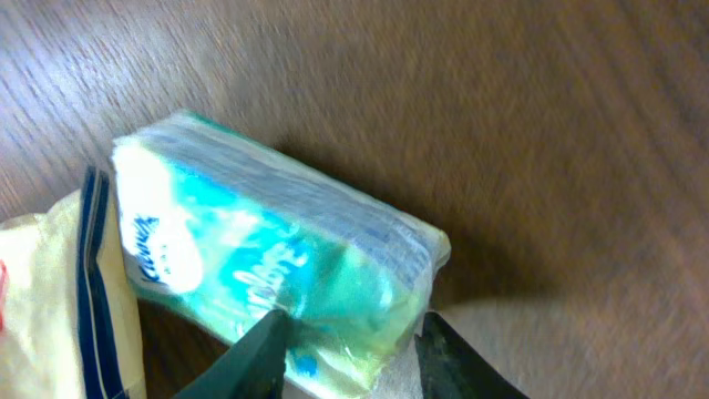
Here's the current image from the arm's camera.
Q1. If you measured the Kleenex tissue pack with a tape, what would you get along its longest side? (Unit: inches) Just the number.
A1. 3.2

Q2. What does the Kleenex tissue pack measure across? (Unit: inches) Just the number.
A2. 2.1

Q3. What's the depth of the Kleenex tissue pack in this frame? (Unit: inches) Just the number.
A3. 3.3

